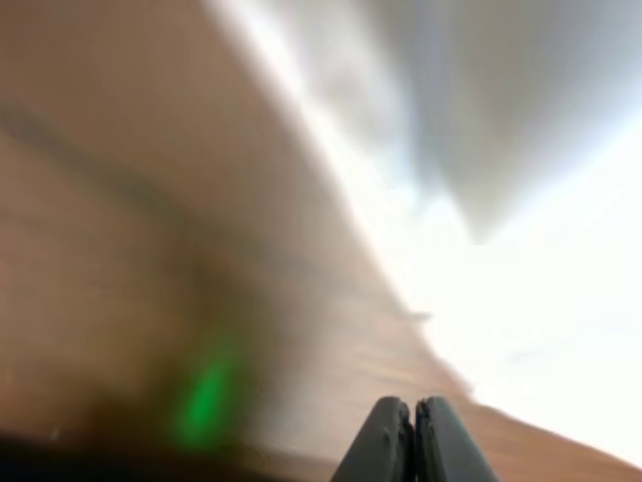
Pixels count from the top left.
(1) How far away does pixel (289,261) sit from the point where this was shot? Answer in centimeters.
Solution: 13.5 centimeters
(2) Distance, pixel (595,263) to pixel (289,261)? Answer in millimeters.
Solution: 70 millimeters
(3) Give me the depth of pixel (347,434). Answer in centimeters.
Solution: 18.7 centimeters
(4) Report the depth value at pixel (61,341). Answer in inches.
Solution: 6.8 inches
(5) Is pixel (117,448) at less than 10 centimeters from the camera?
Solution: no
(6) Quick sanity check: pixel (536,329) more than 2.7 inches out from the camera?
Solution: yes
